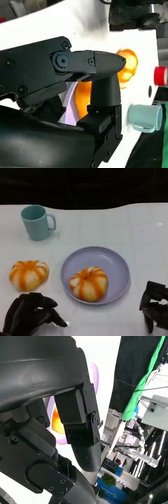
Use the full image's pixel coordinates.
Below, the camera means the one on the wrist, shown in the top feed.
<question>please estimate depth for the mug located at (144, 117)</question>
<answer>Estimated at 50 centimeters.</answer>
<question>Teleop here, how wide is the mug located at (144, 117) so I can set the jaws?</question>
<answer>Around 11 centimeters, I'd say.</answer>
